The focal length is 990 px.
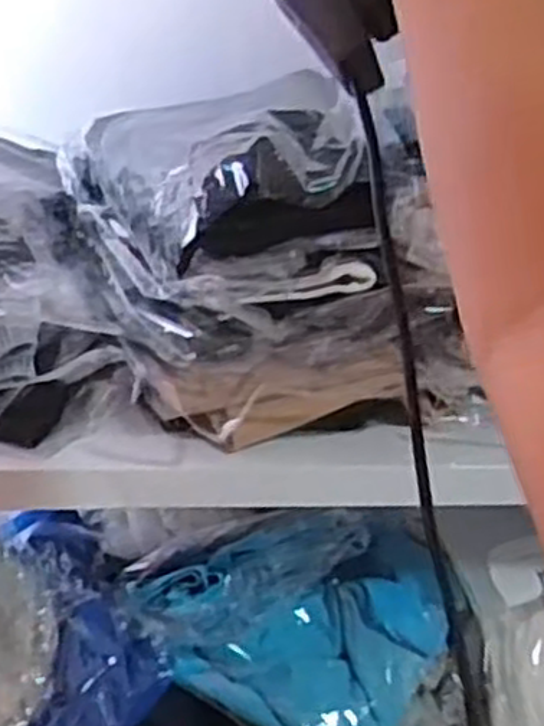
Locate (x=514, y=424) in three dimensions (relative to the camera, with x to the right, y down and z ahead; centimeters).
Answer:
(7.3, 1.9, 30.2)

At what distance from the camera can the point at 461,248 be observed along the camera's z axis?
0.34 m

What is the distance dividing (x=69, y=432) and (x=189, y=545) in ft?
0.65

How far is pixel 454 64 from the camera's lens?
0.36m

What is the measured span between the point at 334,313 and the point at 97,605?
30.9cm

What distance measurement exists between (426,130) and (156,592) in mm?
554

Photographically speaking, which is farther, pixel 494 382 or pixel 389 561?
pixel 389 561

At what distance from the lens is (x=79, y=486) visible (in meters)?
0.68

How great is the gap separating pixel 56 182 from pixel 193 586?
14.49 inches

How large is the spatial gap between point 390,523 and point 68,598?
0.30m

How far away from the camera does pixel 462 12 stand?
0.36 metres

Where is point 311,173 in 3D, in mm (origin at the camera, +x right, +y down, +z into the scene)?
(28, -136, 737)

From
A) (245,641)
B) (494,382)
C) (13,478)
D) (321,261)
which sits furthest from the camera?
(245,641)

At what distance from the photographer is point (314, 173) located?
735 millimetres

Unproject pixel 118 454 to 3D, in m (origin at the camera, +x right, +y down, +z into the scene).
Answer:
(-0.108, 0.065, 0.696)

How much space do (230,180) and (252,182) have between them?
16mm

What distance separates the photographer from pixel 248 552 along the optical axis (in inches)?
33.64

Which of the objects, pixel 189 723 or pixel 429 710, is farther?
pixel 429 710

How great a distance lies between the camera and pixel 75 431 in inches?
27.53

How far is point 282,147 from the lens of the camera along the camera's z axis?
0.76m

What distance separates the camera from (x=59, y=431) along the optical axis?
69.9 cm

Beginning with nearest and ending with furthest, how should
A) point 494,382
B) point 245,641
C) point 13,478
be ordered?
point 494,382 → point 13,478 → point 245,641

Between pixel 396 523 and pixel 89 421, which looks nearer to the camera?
pixel 89 421
